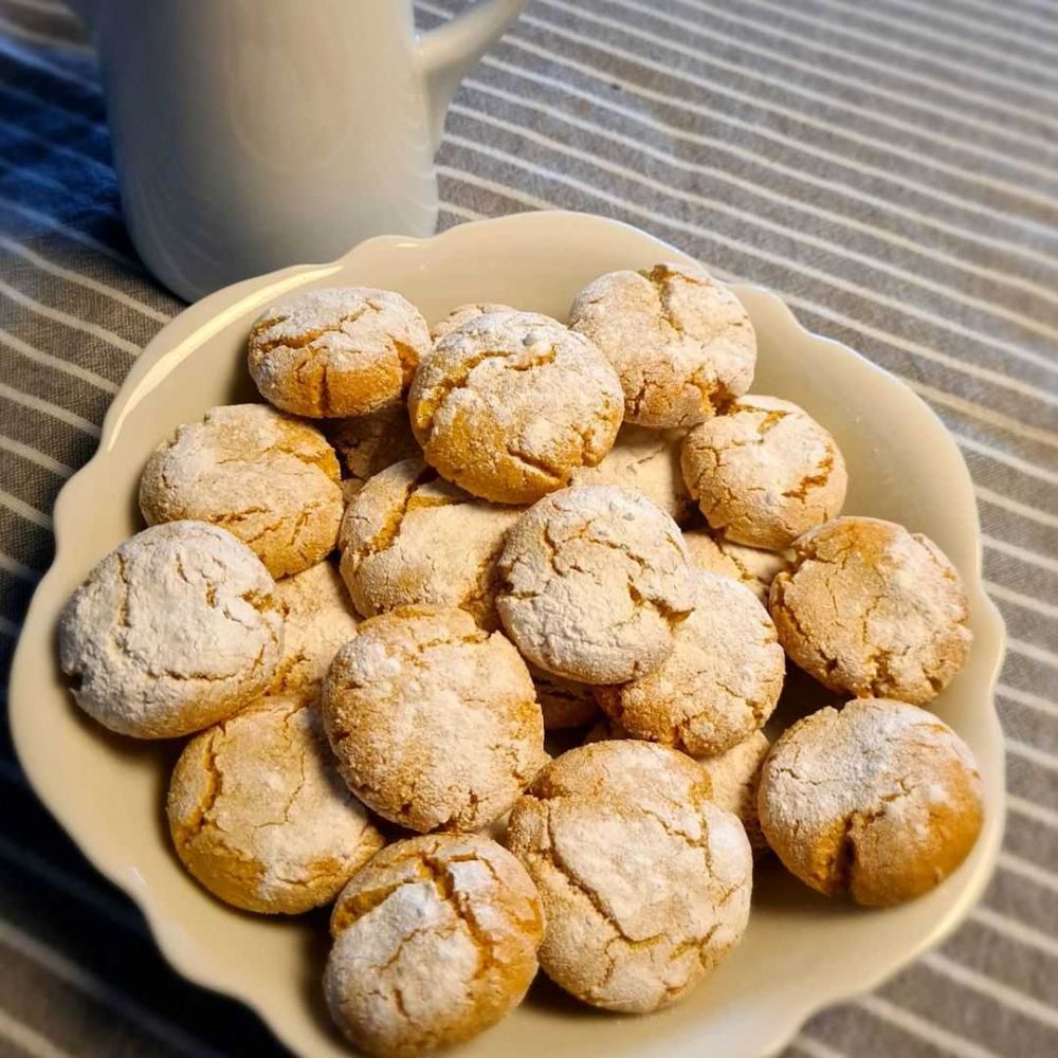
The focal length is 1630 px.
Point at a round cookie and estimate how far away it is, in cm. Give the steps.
Pixel: (632, 873)
Edge pixels: (600, 744), (663, 1006)
Span in the image = √((663 − 600)² + (1006 − 744)²) = 269 px
Actual span ≈ 5.0 cm
Depth = focal length × actual span ÷ span in the image = 1630 × 5.0 ÷ 269 = 30.3 cm
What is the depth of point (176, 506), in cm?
33.1
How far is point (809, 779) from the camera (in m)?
0.312
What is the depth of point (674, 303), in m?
0.352
